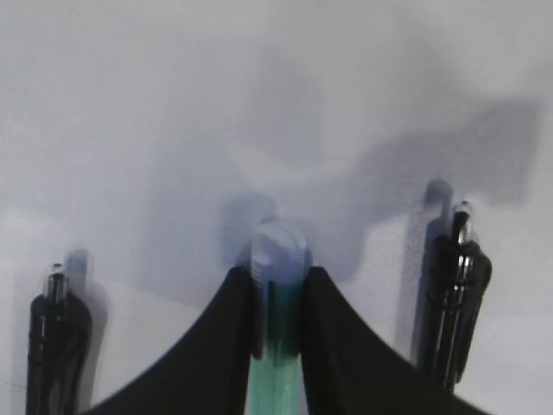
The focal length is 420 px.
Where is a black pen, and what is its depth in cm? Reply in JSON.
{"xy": [460, 268], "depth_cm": 11.1}
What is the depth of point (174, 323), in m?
0.127
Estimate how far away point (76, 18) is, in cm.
9.6
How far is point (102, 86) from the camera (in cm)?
10.2
